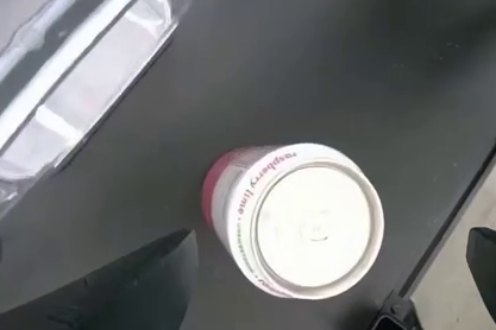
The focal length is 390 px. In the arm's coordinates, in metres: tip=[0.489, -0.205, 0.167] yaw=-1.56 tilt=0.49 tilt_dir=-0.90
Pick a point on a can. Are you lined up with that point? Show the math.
Can: pixel (290, 200)
Spot straight below the gripper: (285, 227)
Offset right in the picture ≈ 0.002 m
Offset up in the picture ≈ 0.010 m
Picture right, in the arm's axes = (cos(yaw), sin(yaw)) = (cos(-1.56), sin(-1.56)) = (0.011, -1.000)
Picture up, in the arm's axes = (-sin(yaw), cos(yaw)) = (1.000, 0.011)
Move = offset right × picture right + offset up × picture up = 0.002 × (0.011, -1.000) + 0.010 × (1.000, 0.011) = (0.010, -0.002) m
Goal = tip + move = (0.489, -0.205) + (0.010, -0.002) = (0.499, -0.207) m
Distance to move = √(0.010² + (-0.002)²) = 0.010 m
Lined up (within 0.02 m)? 0.010 < 0.02, so yes
